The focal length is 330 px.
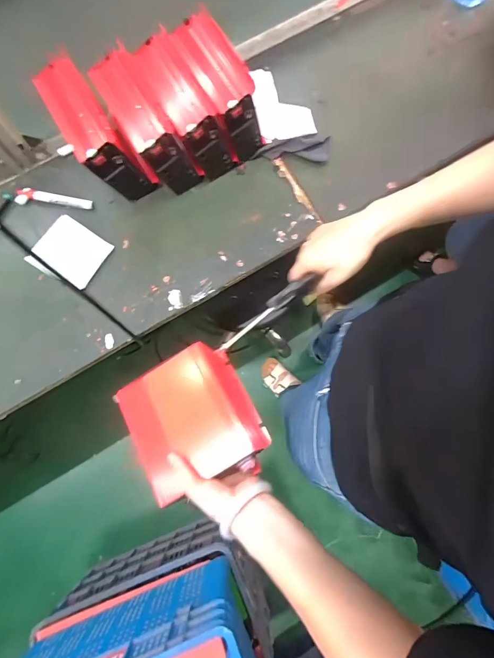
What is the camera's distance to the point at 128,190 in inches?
22.41

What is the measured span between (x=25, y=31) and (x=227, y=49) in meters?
0.589

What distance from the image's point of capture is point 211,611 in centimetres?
66.2

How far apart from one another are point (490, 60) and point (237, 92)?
53.7 centimetres

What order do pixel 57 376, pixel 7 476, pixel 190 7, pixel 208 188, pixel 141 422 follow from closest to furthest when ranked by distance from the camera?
pixel 141 422
pixel 57 376
pixel 208 188
pixel 190 7
pixel 7 476

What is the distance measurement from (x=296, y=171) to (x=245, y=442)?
490 millimetres

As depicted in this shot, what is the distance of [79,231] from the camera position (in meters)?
0.577

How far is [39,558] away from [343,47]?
1708 millimetres

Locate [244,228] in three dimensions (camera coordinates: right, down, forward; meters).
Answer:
(-0.005, -0.187, 0.611)

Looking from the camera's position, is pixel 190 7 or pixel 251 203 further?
pixel 190 7

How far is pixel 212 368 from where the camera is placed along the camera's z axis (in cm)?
48.1

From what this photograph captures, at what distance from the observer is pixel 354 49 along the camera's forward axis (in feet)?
2.159

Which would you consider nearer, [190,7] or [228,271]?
[228,271]

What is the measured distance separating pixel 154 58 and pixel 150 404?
20.14 inches

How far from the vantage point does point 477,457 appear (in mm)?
150

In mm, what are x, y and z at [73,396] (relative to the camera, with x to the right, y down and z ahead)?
(-585, 227, 1111)

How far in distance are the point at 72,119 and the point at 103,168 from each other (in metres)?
0.074

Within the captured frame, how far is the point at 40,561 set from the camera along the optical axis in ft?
3.730

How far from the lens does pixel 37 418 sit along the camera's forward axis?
1.061 meters

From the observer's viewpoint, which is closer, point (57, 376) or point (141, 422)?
point (141, 422)

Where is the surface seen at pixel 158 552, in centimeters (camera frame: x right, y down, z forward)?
(-28.0, 70.3, 103.8)

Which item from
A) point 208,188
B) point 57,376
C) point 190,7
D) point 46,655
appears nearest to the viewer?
point 57,376

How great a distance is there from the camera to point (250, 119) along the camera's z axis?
53.3 centimetres
